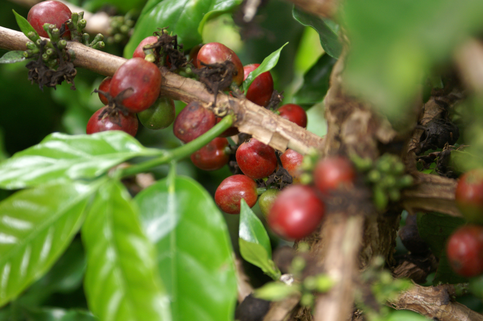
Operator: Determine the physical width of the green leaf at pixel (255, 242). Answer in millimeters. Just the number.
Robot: 9
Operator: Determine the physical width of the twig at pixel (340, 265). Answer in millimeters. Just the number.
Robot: 8
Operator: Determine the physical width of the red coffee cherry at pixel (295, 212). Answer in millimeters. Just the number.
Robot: 13
